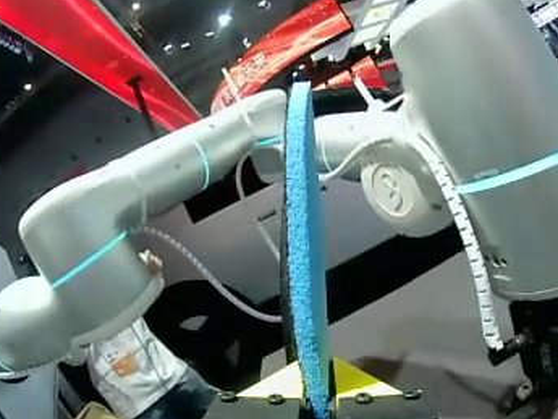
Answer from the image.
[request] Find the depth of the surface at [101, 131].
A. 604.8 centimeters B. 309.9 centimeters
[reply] A
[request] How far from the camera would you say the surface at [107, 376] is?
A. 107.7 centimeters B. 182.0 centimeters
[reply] A
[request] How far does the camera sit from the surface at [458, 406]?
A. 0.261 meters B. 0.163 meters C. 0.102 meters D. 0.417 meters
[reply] D
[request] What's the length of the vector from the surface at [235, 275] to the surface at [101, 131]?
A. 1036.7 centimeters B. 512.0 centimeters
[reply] B
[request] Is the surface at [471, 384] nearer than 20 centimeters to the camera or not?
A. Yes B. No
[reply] B
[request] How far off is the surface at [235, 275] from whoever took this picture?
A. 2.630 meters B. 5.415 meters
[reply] A
